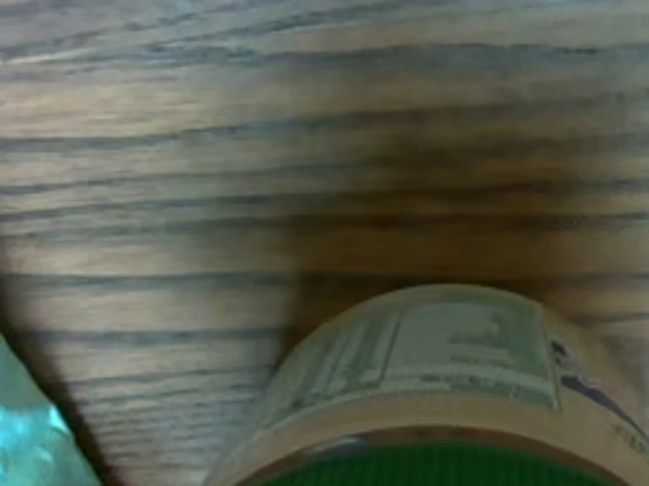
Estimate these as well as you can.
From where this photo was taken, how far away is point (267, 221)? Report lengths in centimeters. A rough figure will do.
14 cm
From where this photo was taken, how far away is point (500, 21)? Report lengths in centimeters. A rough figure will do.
13 cm
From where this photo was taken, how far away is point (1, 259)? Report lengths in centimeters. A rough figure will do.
15 cm
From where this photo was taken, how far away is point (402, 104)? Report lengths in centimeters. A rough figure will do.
13 cm
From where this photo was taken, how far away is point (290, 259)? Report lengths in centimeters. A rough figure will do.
14 cm
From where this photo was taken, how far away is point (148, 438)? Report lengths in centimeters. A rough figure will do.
15 cm
